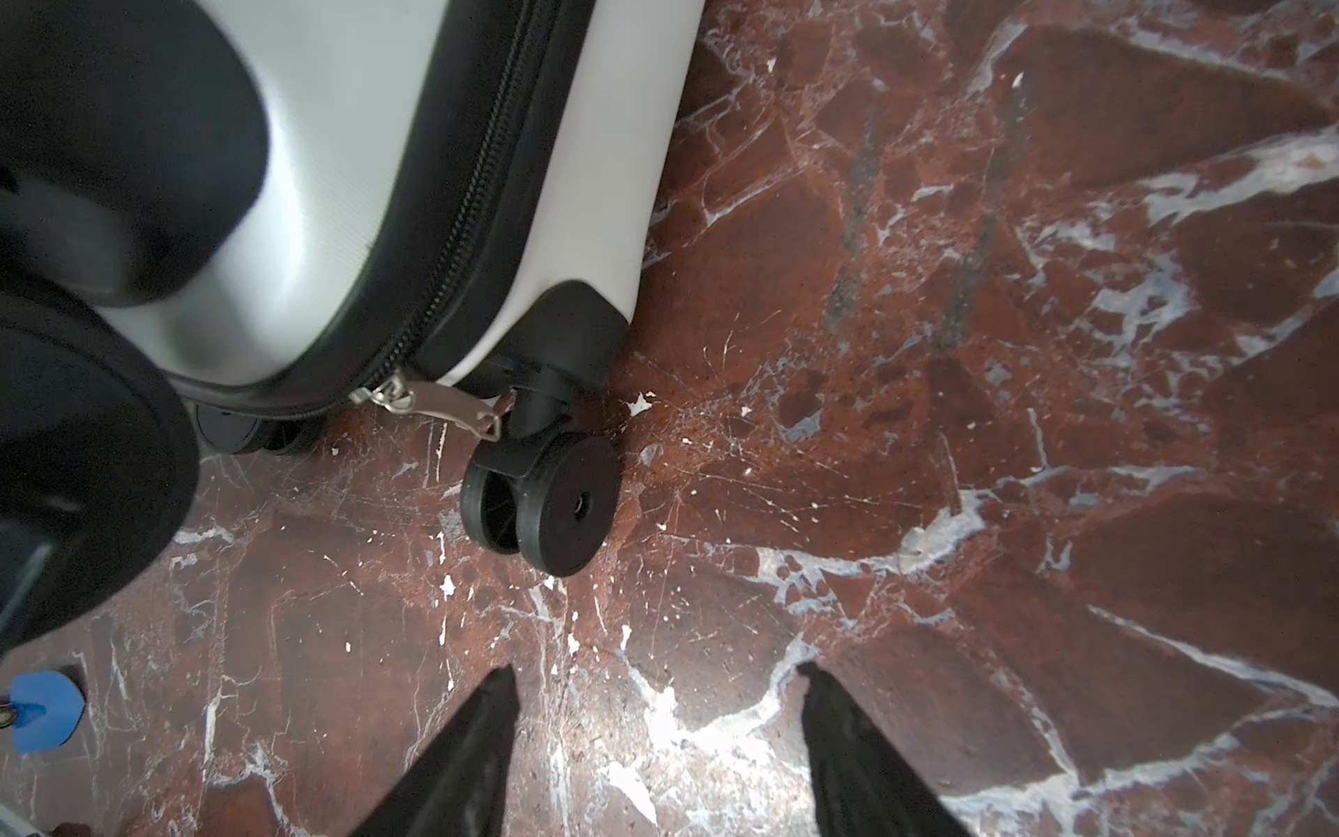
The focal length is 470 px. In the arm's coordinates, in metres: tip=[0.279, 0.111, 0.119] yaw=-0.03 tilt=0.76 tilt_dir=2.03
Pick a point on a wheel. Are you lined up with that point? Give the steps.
Wheel: at (569, 489)
Spot straight below the gripper: (757, 601)
Offset right in the picture: about -0.061 m
Offset up in the picture: about 0.041 m
Picture right, in the arm's axes = (cos(yaw), sin(yaw)) = (cos(-0.03), sin(-0.03)) = (1.000, -0.030)
Picture up, in the arm's axes = (-sin(yaw), cos(yaw)) = (0.030, 1.000)
Move = offset right * picture right + offset up * picture up = -0.061 * (1.000, -0.030) + 0.041 * (0.030, 1.000) = (-0.060, 0.043) m
Goal = tip + move = (0.279, 0.111) + (-0.060, 0.043) = (0.219, 0.154) m
Length of the move = sqrt((-0.060)^2 + 0.043^2) = 0.074 m
Lined up (within 0.02 m)? 0.074 >= 0.02, so no
